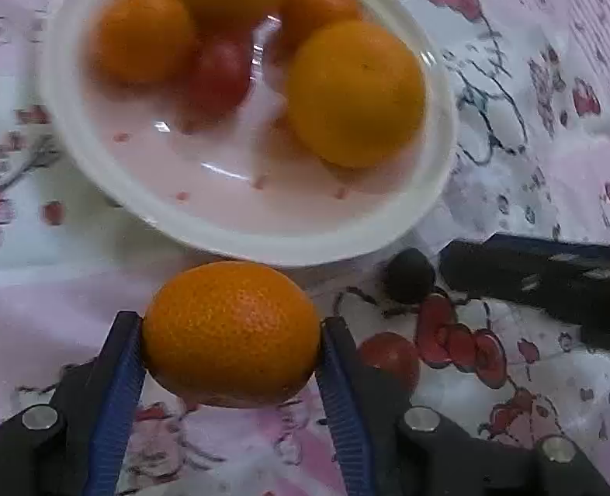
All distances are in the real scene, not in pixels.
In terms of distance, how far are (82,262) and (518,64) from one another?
0.897 feet

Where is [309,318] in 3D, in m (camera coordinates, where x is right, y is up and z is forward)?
(0.001, -0.017, 0.112)

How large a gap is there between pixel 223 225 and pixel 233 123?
57mm

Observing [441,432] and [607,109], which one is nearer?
[441,432]

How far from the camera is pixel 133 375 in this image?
0.10 m

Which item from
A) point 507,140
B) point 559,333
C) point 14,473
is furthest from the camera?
point 507,140

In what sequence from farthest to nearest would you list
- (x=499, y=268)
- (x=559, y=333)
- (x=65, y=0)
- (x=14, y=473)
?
(x=559, y=333), (x=65, y=0), (x=499, y=268), (x=14, y=473)

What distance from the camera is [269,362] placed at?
0.10 meters

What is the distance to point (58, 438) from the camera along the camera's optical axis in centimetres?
6.8

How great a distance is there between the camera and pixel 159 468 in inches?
6.17

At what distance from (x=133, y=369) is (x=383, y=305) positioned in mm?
134

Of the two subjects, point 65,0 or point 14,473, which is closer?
point 14,473

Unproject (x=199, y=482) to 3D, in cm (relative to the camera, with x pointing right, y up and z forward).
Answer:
(-3.6, -8.8, 16.0)

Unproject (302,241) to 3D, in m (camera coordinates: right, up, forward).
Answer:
(-0.001, 0.002, 0.181)

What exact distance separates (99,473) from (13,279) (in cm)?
11.3

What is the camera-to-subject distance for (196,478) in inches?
6.31

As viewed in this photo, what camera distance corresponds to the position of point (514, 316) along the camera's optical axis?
230 millimetres

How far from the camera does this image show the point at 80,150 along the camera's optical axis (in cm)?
15.5

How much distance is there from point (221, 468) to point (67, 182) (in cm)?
12.6

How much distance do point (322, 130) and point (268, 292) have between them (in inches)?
4.07

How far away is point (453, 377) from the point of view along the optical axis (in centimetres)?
20.9

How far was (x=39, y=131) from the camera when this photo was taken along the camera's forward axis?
16.8cm

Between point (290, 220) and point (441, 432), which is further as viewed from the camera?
point (290, 220)
